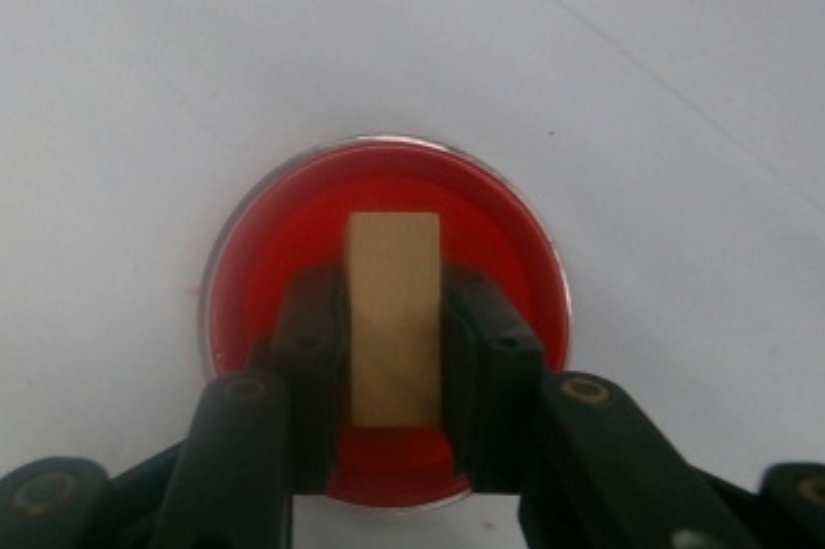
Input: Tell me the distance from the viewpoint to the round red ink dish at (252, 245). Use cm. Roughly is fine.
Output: Estimated at 11 cm.
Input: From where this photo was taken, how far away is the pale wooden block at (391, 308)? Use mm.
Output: Depth: 74 mm.
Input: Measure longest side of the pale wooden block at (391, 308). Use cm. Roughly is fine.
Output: My estimate is 3 cm.
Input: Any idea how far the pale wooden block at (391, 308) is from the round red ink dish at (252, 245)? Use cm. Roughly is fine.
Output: It comes to 4 cm.
